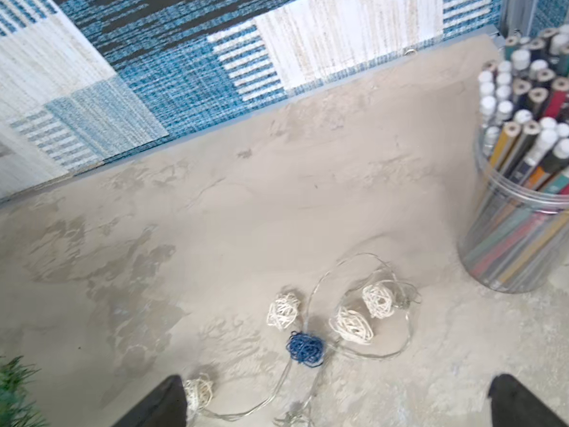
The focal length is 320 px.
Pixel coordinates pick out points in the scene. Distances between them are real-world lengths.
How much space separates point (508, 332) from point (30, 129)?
0.705m

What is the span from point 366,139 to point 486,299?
0.231 m

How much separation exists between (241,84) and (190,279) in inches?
11.56

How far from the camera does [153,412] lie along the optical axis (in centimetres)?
8.6

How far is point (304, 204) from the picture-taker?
401 mm

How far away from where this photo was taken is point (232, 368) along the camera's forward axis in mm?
338

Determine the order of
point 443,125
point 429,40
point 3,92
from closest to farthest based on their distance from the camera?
point 443,125
point 429,40
point 3,92

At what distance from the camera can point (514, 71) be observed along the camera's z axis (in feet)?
0.500

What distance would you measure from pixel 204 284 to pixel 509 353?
0.320 m

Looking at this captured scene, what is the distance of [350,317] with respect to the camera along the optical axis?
0.298m

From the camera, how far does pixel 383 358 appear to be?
282mm

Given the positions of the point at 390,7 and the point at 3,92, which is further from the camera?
the point at 3,92

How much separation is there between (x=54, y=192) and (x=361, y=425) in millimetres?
604

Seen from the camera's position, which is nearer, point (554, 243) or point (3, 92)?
point (554, 243)

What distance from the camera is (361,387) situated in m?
0.279

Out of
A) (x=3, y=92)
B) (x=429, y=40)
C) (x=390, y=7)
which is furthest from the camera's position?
(x=3, y=92)

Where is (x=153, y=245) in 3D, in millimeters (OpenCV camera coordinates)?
(-168, 39, 467)

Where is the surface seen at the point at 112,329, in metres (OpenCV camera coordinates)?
(-0.197, 0.128, 0.423)

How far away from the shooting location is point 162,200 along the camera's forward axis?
1.657 feet

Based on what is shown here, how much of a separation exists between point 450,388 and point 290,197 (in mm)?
260

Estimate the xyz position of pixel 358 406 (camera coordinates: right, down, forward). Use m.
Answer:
(0.065, 0.155, 0.273)

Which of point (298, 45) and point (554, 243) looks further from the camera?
point (298, 45)

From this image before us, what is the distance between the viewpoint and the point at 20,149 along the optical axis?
61.2 cm
